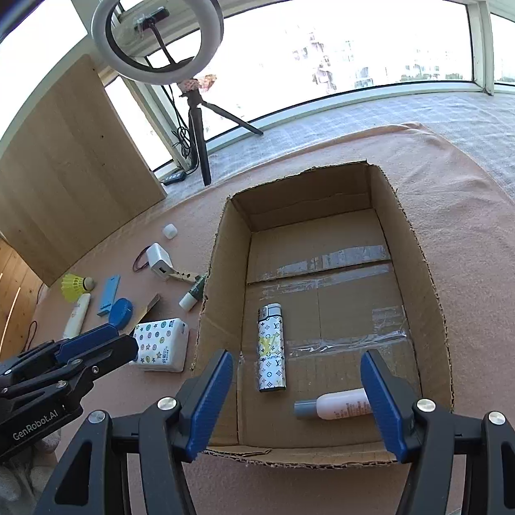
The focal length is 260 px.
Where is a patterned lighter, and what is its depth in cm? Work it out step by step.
Location: (270, 348)
Opposite edges: (257, 348), (284, 347)
Span in pixels = √((284 - 257)² + (348 - 347)²) = 27 px
Physical span ≈ 2.3 cm
Depth = focal length · physical span / span in pixels = 260 · 2.3 / 27 = 22.1 cm
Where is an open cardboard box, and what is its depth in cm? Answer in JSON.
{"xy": [427, 290], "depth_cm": 16.0}
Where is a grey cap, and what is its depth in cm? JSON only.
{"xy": [305, 409], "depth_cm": 17.6}
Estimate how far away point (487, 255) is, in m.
0.21
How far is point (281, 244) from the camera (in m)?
0.29
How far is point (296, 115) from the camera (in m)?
0.50
